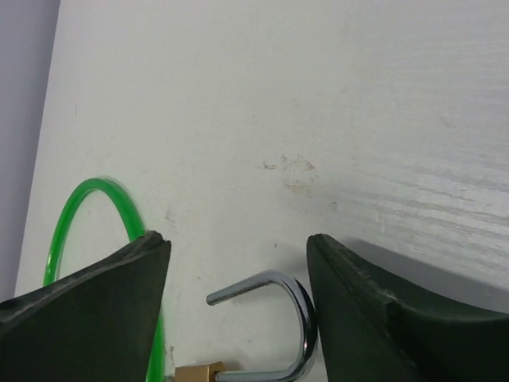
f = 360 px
The distance from the camera to the brass padlock at (213, 375) is 19.3 centimetres.
Compared with the fingertips, the brass padlock at (213, 375) sits off to the side by 1.3 centimetres left.
